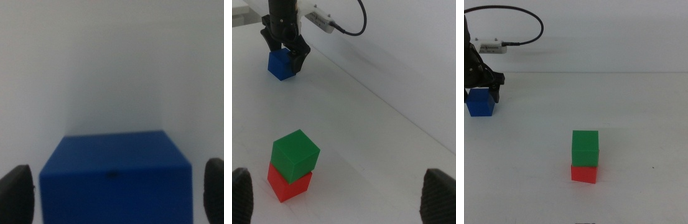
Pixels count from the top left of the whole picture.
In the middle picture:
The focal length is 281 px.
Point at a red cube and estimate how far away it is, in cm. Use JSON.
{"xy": [288, 185], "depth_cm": 43.5}
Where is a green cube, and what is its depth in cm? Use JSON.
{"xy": [296, 152], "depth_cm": 40.4}
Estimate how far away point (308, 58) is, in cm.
76.9
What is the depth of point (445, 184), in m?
0.101
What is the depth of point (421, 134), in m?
0.652
